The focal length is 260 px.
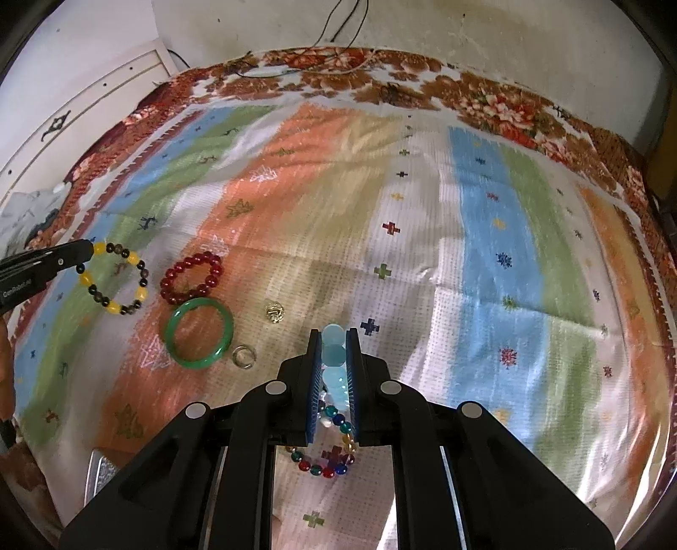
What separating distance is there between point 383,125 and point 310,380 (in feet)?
1.558

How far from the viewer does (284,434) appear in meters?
0.065

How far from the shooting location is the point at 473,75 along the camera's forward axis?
0.534 meters

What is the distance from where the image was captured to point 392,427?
6.6cm

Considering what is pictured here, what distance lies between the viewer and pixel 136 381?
185mm

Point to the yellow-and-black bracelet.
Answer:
[114,279]

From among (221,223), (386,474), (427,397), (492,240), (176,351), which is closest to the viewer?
(386,474)

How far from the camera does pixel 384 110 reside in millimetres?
464

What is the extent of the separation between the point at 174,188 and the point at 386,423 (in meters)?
0.433

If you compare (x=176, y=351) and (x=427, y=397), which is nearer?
(x=427, y=397)

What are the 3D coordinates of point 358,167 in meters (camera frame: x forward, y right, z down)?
(0.351, 0.030, -0.158)

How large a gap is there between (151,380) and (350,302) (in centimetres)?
21.2

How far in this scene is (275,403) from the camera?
7.1cm

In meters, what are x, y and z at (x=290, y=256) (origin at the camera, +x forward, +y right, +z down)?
(0.265, -0.048, -0.021)

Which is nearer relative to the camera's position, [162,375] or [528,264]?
[162,375]

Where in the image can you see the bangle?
(199, 332)

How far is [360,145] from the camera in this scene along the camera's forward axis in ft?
1.263

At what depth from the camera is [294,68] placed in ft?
2.019

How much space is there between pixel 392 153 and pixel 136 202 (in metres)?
0.435
